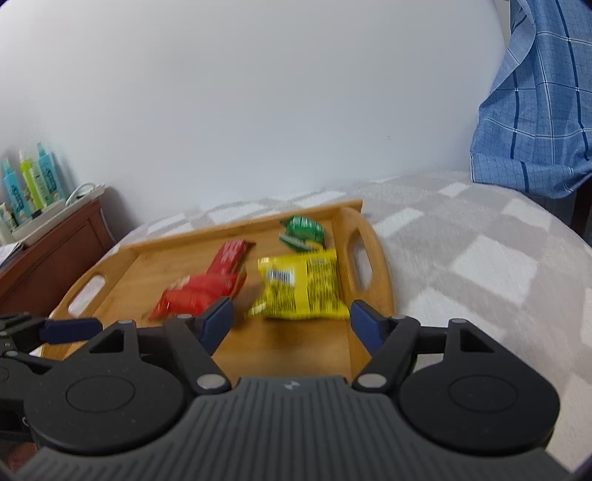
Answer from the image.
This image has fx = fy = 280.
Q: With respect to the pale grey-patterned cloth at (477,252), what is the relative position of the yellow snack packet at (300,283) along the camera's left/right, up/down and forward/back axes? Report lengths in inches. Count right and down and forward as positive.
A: (-7.2, 0.8, -0.6)
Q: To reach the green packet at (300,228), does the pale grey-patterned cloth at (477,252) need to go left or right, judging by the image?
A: left
